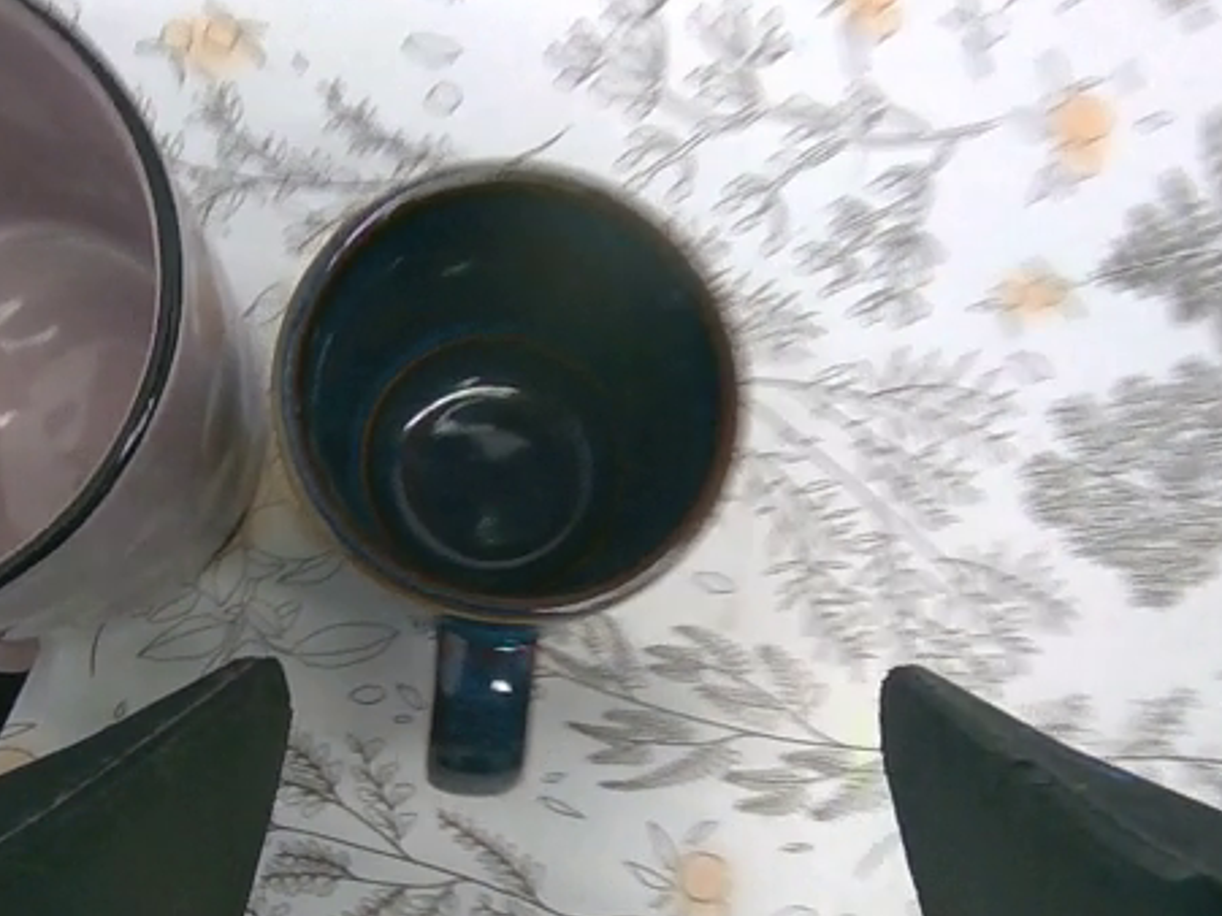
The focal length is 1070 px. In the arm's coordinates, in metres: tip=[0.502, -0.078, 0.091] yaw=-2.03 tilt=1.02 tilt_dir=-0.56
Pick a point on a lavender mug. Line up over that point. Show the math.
Lavender mug: at (6, 426)
Going straight down, the gripper lands at: (528, 692)
Offset right in the image ≈ -0.104 m
Offset up in the image ≈ 0.051 m
Image right, in the arm's axes = (cos(yaw), sin(yaw)) = (cos(-2.03), sin(-2.03)) = (-0.443, -0.896)
Image up, in the arm's axes = (-sin(yaw), cos(yaw)) = (0.896, -0.443)
Move = offset right × image right + offset up × image up = -0.104 × (-0.443, -0.896) + 0.051 × (0.896, -0.443) = (0.092, 0.071) m
Target = tip + move = (0.502, -0.078) + (0.092, 0.071) = (0.594, -0.007) m
Length of the move = √(0.092² + 0.071²) = 0.116 m
Already lined up (within 0.02 m)? 0.116 ≥ 0.02, so no
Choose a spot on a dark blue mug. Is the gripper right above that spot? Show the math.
Dark blue mug: at (508, 380)
Going straight down, the gripper lands at: (528, 692)
Offset right in the image ≈ -0.006 m
Offset up in the image ≈ 0.060 m
Image right, in the arm's axes = (cos(yaw), sin(yaw)) = (cos(-2.03), sin(-2.03)) = (-0.443, -0.896)
Image up, in the arm's axes = (-sin(yaw), cos(yaw)) = (0.896, -0.443)
Move = offset right × image right + offset up × image up = -0.006 × (-0.443, -0.896) + 0.060 × (0.896, -0.443) = (0.056, -0.021) m
Target = tip + move = (0.502, -0.078) + (0.056, -0.021) = (0.558, -0.099) m
Length of the move = √(0.056² + (-0.021)²) = 0.060 m
Lined up (within 0.02 m)? 0.060 ≥ 0.02, so no
